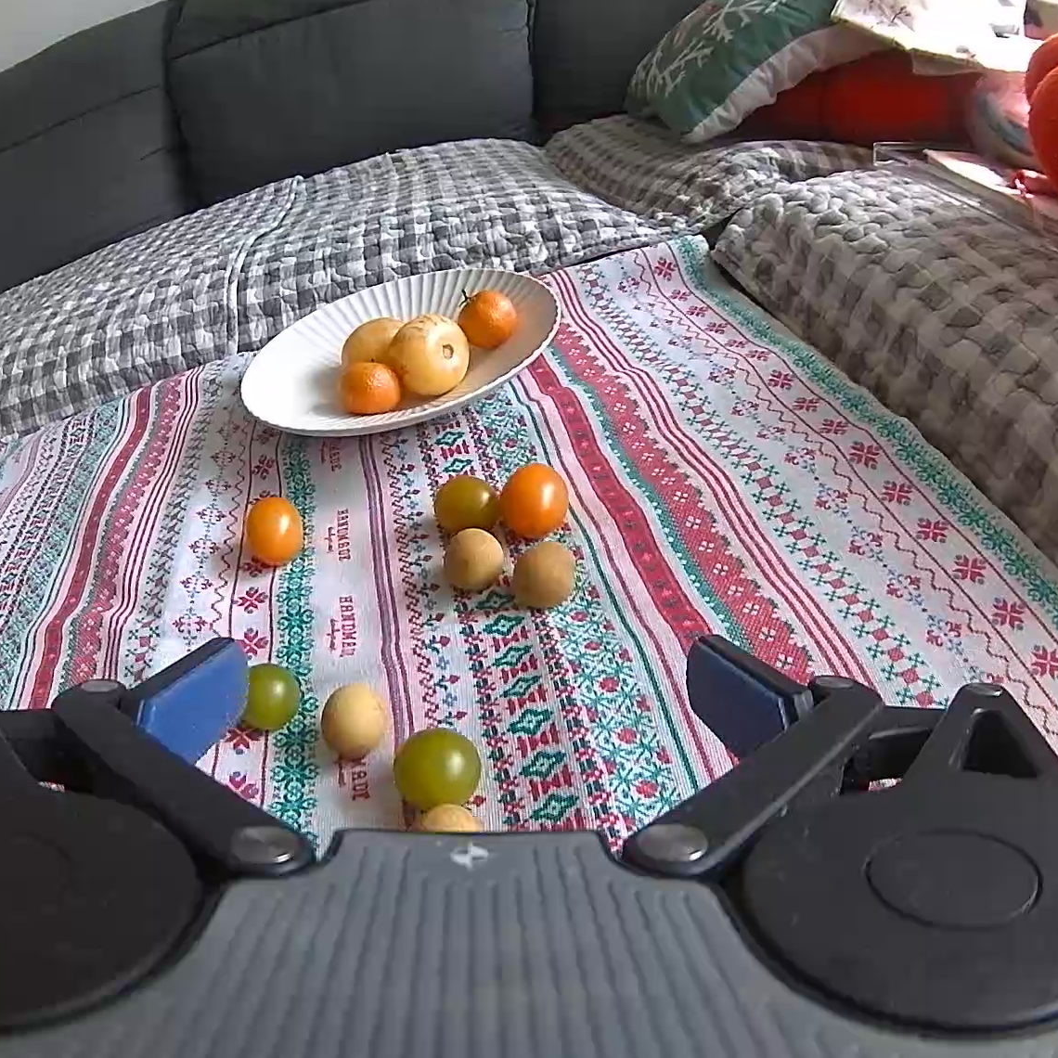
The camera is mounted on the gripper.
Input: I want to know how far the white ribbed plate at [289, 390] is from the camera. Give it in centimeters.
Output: 45.5 centimeters
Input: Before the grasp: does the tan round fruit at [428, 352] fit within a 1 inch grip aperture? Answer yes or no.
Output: no
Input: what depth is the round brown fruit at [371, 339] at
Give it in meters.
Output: 0.441 meters
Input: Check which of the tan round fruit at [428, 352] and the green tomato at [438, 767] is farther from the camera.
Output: the tan round fruit
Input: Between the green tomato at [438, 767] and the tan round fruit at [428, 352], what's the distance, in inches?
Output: 10.5 inches
